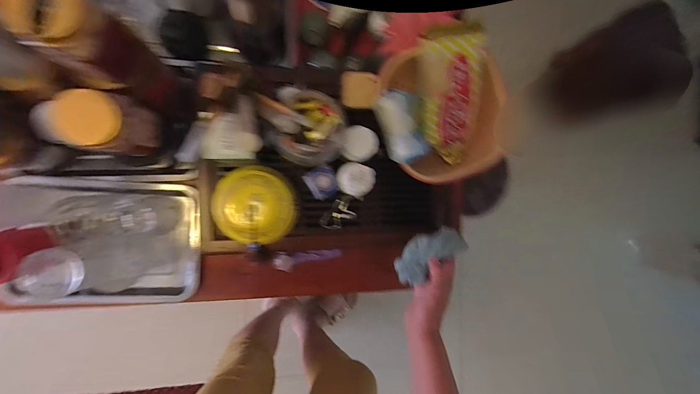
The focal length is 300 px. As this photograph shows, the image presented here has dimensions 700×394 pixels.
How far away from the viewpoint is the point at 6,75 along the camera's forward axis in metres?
0.328

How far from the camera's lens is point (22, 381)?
87.2cm

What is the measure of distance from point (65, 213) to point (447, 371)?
0.634 meters

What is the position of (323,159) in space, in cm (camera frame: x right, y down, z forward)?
(-3.8, -5.4, 42.6)

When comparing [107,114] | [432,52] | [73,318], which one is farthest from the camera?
[73,318]

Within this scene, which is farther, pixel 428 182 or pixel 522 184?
pixel 522 184

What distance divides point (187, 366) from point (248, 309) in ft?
1.077

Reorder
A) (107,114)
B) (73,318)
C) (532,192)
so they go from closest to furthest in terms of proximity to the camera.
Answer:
(107,114) < (73,318) < (532,192)

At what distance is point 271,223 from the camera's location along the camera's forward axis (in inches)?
17.16

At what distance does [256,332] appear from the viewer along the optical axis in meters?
0.689

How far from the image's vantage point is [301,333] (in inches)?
36.77

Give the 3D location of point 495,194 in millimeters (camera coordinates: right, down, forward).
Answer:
(432, -6, 884)

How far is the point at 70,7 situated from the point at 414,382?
562 mm

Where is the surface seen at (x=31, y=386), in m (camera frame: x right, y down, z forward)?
(-0.951, 0.566, 0.888)

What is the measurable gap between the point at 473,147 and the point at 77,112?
0.534 meters

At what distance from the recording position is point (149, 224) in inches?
18.85

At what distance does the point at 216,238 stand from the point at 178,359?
0.856m

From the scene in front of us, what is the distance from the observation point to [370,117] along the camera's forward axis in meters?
0.462

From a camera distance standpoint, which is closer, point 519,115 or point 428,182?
point 428,182

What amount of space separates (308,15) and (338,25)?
80mm

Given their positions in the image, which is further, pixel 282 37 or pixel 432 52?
pixel 282 37

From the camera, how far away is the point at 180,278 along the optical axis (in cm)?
56.5

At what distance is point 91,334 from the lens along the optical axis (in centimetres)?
95.0
